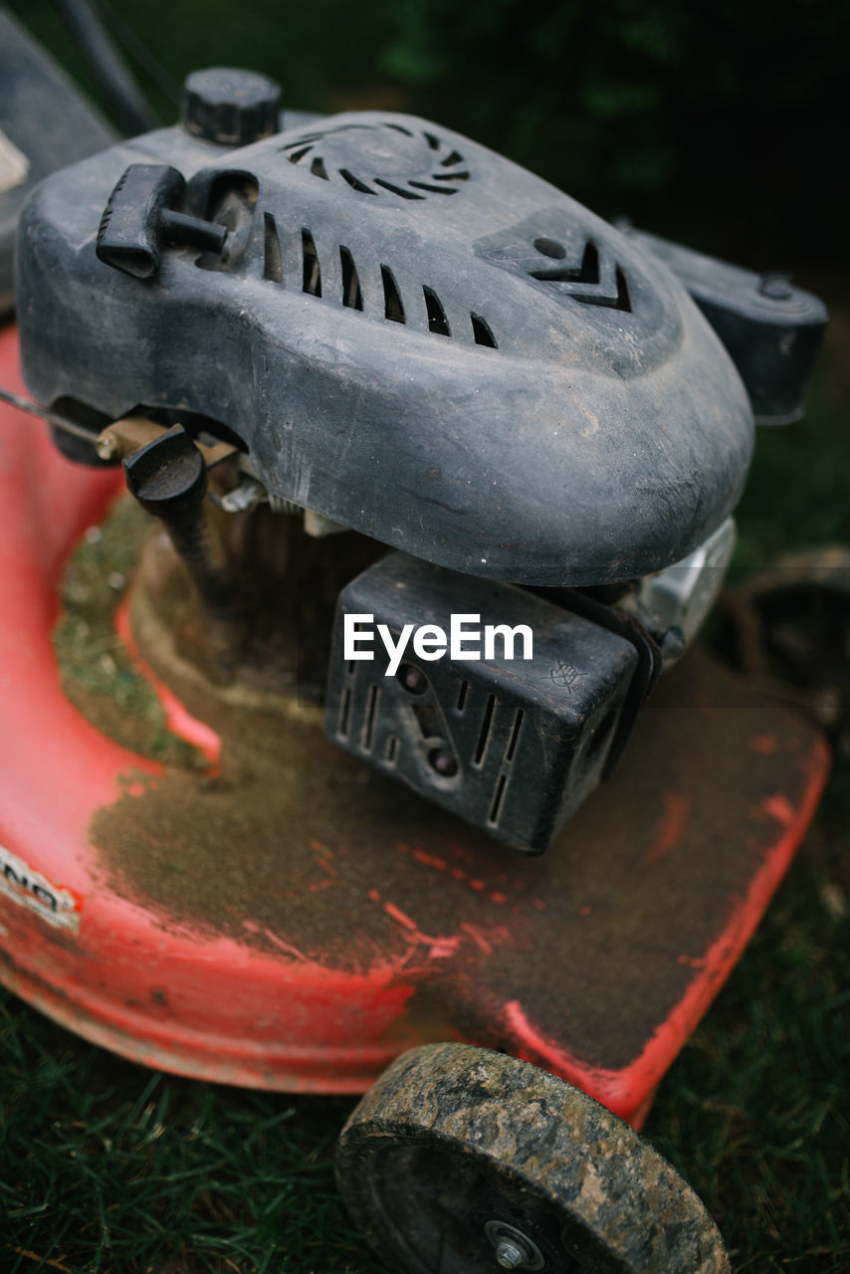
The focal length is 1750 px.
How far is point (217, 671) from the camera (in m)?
0.912
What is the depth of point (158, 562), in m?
0.951
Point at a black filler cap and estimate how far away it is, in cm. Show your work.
Pixel: (230, 106)
Opposite edges: (182, 103), (278, 109)
Span in pixels = sqrt((278 - 182)^2 + (109 - 103)^2) = 96 px
Actual span: about 4.6 cm
Depth = focal length * actual span / span in pixels = 1750 * 4.6 / 96 = 83.9 cm
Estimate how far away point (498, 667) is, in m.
0.733
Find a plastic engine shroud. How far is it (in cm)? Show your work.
Pixel: (405, 346)
Opposite edges: (23, 219), (746, 464)
Span in pixels = sqrt((746 - 23)^2 + (464 - 219)^2) = 763 px
Actual span: about 32.5 cm
Depth = focal length * actual span / span in pixels = 1750 * 32.5 / 763 = 74.5 cm
